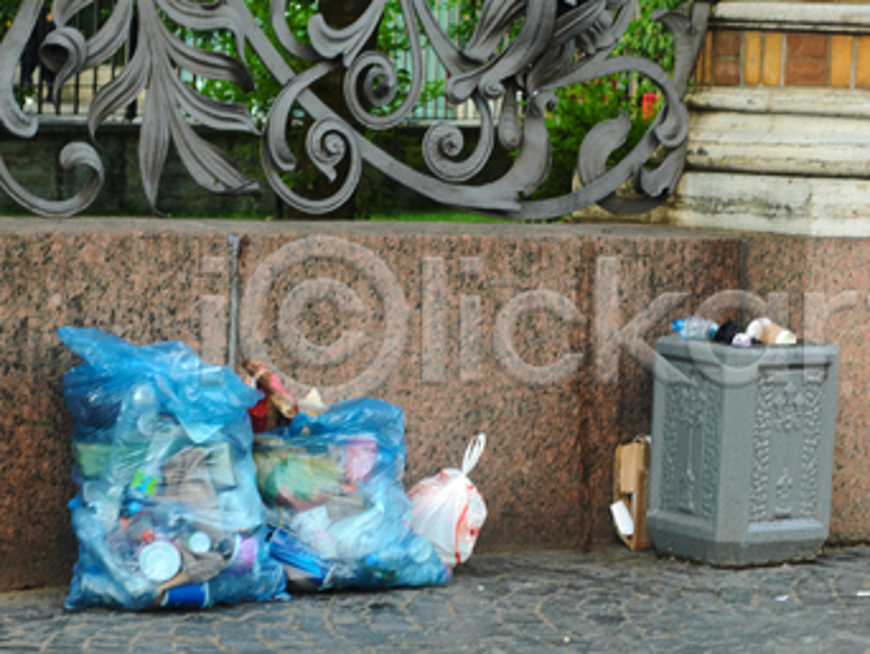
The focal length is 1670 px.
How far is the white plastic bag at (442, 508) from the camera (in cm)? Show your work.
Edges: (467, 444), (468, 559)
Real span ≈ 33.6 cm
Span in the image = sqrt((468 - 467)^2 + (559 - 444)^2) = 115 px
Distance = focal length * real span / span in the image = 1670 * 33.6 / 115 = 487.9 cm
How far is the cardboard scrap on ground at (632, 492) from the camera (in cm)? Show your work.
Edges: (634, 437), (633, 550)
Real span ≈ 35.1 cm
Span in the image = sqrt((634 - 633)^2 + (550 - 437)^2) = 113 px
Distance = focal length * real span / span in the image = 1670 * 35.1 / 113 = 518.7 cm
